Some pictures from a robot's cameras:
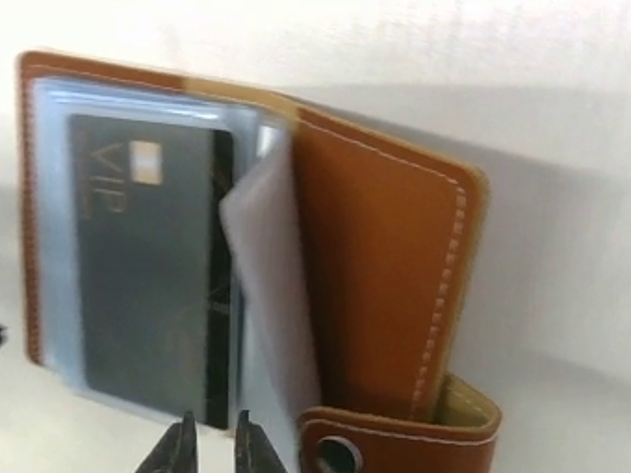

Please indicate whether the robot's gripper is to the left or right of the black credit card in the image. right
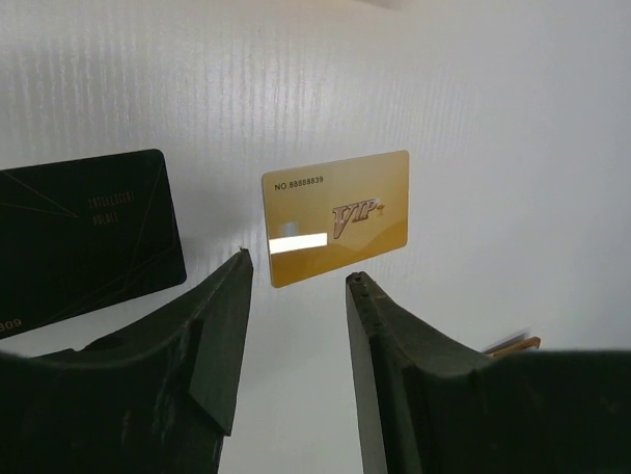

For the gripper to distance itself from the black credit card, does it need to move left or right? right
